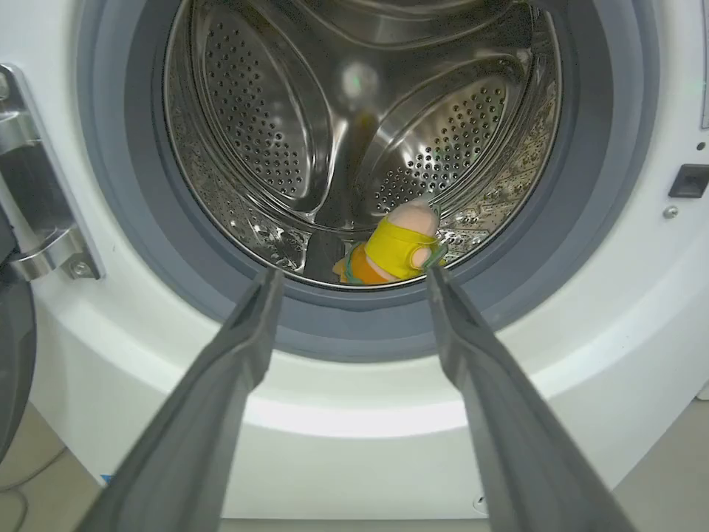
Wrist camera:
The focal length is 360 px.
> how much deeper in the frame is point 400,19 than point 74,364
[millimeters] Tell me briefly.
by 180 millimetres
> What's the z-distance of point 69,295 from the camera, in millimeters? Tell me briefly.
Maybe 271 millimetres.
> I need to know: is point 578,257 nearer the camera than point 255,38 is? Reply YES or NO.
YES
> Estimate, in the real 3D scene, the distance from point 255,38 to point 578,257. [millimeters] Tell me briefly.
approx 474 millimetres
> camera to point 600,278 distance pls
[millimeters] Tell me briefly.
Approximately 264 millimetres.
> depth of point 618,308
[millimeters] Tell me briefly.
About 278 millimetres from the camera.
